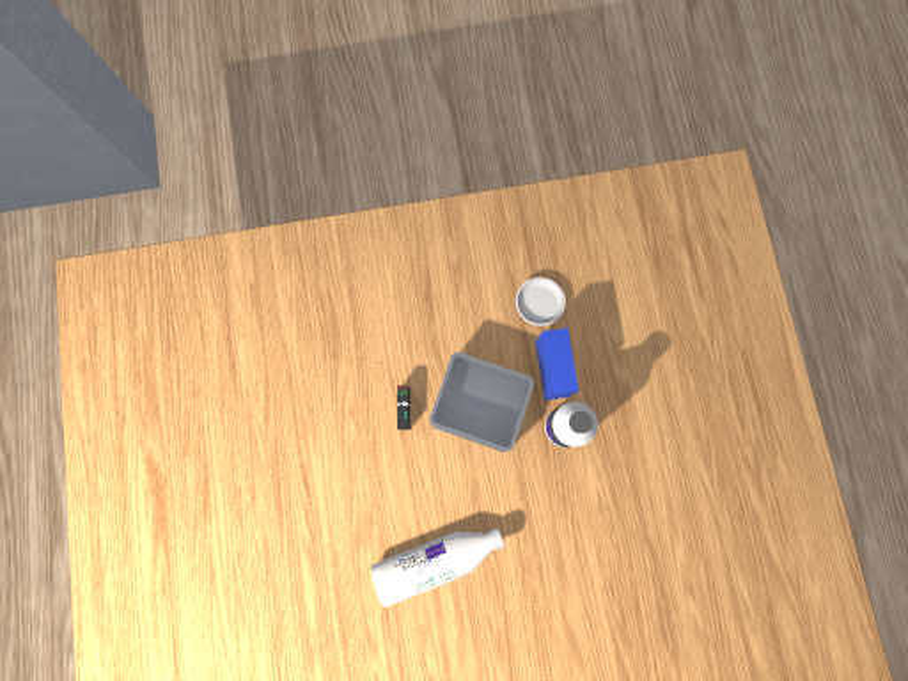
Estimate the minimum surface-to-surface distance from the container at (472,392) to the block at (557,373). around 21mm
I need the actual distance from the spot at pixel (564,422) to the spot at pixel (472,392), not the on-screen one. around 175mm
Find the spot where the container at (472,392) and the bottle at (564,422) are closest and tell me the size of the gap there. around 39mm
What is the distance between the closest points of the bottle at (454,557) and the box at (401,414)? around 166mm
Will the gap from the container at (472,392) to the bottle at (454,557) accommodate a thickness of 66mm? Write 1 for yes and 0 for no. 1
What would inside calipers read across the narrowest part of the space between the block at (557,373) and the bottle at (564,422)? around 15mm
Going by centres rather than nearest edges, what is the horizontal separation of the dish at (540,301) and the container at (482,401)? around 189mm
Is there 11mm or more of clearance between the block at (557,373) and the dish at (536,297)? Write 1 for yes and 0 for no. 1
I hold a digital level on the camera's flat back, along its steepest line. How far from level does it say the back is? around 11°
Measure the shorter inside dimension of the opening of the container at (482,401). around 105mm
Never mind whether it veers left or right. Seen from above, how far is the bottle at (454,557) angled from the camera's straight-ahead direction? around 72°
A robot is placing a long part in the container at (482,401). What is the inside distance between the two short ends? around 118mm
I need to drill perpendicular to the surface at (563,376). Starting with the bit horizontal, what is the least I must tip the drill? around 90°
